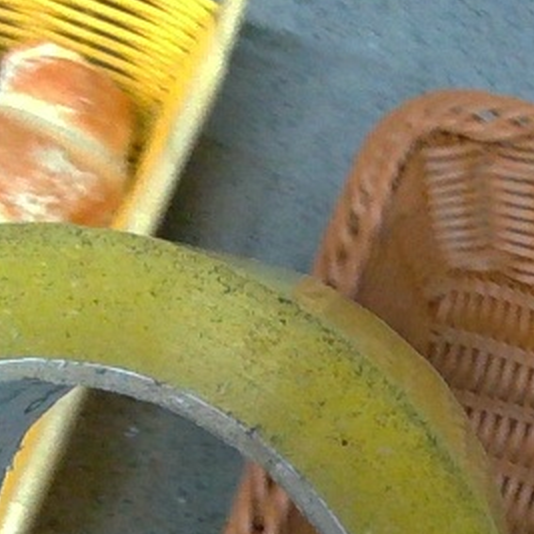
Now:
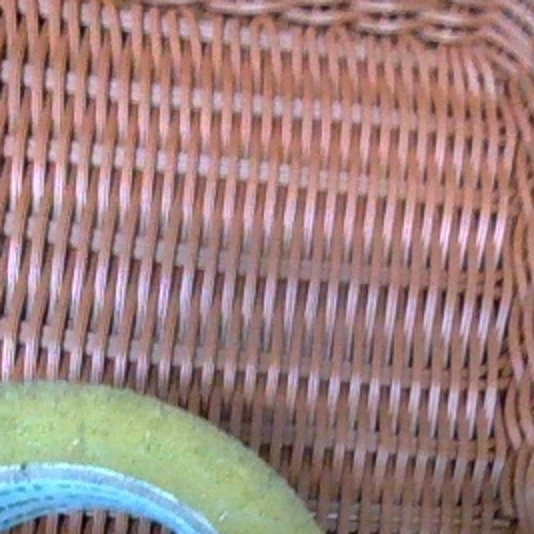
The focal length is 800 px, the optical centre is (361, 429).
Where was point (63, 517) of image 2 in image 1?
out of view
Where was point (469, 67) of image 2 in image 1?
out of view
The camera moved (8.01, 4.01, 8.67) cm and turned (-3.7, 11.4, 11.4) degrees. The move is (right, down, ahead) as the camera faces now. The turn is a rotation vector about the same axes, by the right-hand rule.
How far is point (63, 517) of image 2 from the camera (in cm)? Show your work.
In image 1: out of view, so can't triangulate
Depth ≈ 18.1 cm
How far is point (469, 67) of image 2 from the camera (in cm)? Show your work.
In image 1: out of view, so can't triangulate
Depth ≈ 22.2 cm
